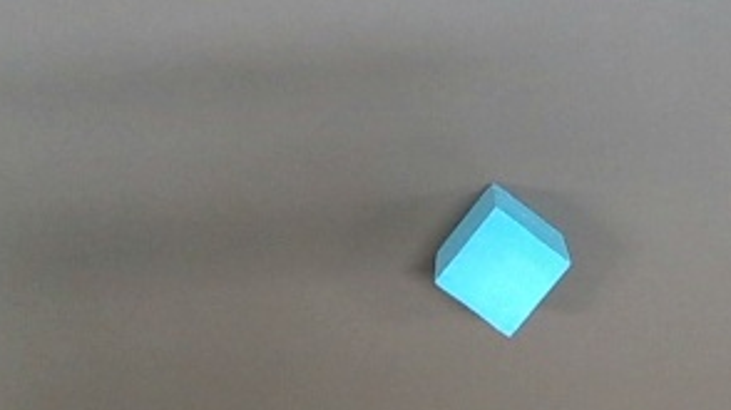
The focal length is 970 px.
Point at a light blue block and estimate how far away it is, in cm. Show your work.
Pixel: (505, 257)
Endpoints: (457, 225), (545, 295)
Apparent size = sqrt((545 - 457)^2 + (295 - 225)^2) = 112 px
Actual size: about 6.8 cm
Distance = focal length * actual size / apparent size = 970 * 6.8 / 112 = 58.9 cm
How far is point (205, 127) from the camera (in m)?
0.62
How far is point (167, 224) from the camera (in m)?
0.63
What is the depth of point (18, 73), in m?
0.61
